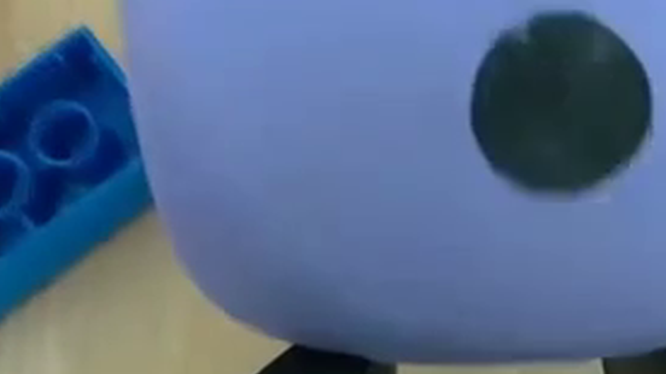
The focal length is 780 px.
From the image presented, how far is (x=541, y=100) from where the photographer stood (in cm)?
7.2

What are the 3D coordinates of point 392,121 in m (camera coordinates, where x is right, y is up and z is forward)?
(0.006, 0.006, 0.074)

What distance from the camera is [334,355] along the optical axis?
0.261ft

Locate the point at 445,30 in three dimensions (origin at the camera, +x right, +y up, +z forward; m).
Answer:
(0.011, 0.015, 0.071)

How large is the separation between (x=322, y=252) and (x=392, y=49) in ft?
0.069

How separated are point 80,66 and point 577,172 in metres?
0.094

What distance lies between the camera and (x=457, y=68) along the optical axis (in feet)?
0.236

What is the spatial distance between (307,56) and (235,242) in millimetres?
20

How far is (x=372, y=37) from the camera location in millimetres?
72

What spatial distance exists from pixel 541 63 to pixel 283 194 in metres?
0.028

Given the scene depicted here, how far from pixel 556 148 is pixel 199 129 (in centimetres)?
3.4

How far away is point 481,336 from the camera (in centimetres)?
7.9

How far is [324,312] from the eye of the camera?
3.19 inches

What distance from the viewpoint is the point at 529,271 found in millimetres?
75

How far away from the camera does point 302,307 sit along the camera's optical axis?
8.1cm

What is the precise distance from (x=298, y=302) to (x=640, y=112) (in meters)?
0.039

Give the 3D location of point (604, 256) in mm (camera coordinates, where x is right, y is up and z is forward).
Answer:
(27, -7, 74)

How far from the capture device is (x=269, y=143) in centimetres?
7.6
